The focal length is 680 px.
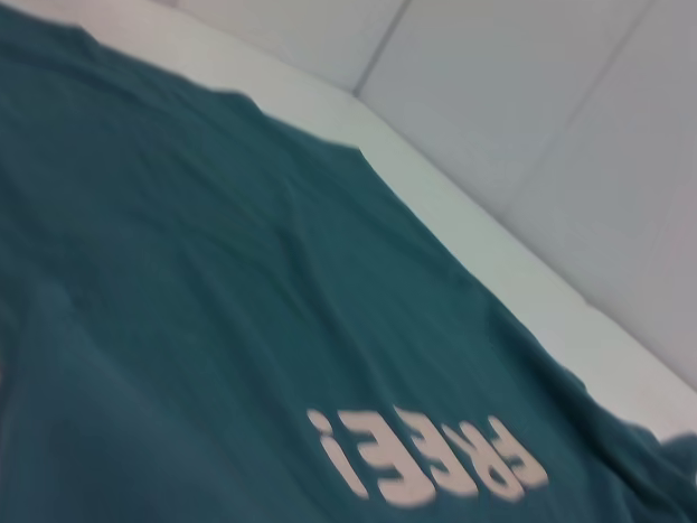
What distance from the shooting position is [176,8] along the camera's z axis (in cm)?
97.4

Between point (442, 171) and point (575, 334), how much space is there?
0.442 m

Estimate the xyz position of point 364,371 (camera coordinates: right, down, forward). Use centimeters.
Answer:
(0.9, 6.2, 38.4)

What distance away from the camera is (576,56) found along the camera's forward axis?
96.2cm

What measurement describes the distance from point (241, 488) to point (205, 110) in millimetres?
452

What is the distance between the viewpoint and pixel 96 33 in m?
0.655

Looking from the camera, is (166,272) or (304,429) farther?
(166,272)

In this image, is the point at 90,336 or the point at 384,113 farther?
the point at 384,113

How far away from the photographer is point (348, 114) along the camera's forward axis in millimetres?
1055

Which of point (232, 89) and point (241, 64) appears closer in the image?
point (232, 89)

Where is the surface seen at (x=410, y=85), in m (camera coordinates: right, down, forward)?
(0.104, -0.298, 1.158)

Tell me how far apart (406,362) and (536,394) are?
124 mm

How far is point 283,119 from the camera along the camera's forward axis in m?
0.789

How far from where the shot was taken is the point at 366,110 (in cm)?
118.2

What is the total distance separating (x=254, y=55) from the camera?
3.340 ft

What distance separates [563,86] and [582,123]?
0.212 ft

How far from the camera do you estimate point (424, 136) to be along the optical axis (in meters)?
1.130

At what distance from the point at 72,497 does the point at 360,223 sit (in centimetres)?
43.5

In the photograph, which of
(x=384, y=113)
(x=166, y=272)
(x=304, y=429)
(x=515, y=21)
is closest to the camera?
(x=304, y=429)

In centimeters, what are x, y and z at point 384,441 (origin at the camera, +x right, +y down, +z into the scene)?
(1.8, 8.9, 33.6)

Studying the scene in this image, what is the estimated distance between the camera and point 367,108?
1.211m

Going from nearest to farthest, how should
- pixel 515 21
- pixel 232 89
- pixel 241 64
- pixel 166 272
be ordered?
pixel 166 272
pixel 232 89
pixel 241 64
pixel 515 21

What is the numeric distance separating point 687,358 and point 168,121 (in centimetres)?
65.7
